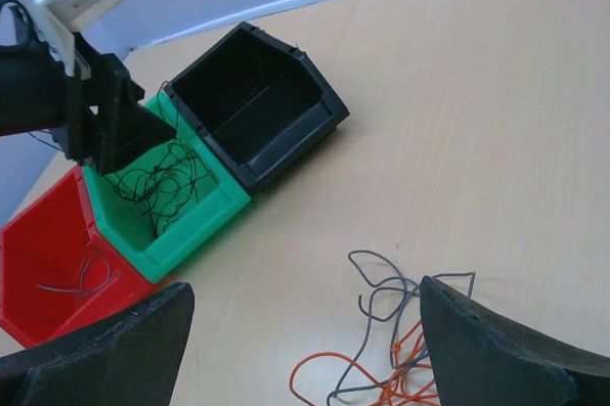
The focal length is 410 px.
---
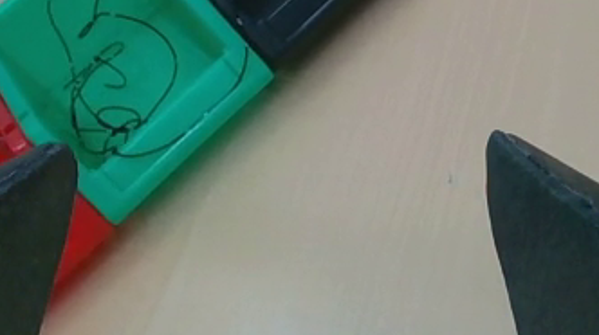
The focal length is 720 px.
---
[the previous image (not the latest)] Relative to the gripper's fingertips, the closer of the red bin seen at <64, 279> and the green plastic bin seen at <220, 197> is the green plastic bin.
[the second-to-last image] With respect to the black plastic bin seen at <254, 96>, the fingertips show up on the right side of the frame.
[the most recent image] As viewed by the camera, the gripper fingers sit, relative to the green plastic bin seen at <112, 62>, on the right.
